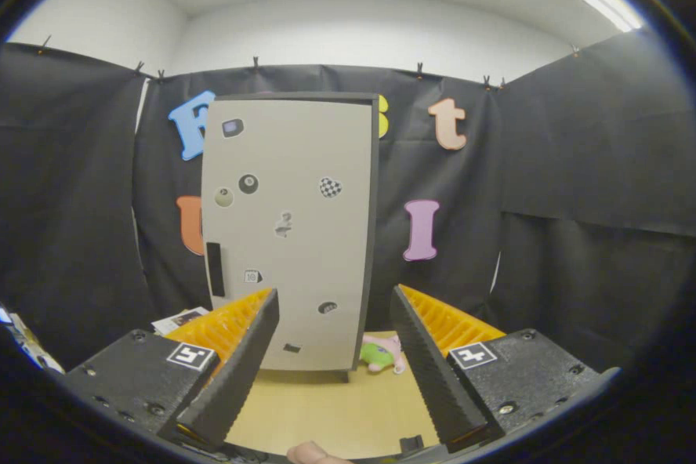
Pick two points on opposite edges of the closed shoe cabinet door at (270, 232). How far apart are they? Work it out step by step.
Actual span ≈ 37.7 cm
Endpoints: (202, 229), (371, 237)
Apparent span = √((371 - 202)² + (237 - 229)²) = 169 px
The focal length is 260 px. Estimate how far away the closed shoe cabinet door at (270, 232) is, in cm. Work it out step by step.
Distance from the camera = focal length · actual span / apparent span = 260 · 37.7 / 169 = 58.0 cm
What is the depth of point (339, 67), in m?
1.098
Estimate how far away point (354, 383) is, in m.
0.639
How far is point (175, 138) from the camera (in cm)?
107.8
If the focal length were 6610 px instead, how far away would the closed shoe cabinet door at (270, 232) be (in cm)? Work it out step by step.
Distance from the camera = focal length · actual span / apparent span = 6610 · 37.7 / 169 = 1474.5 cm
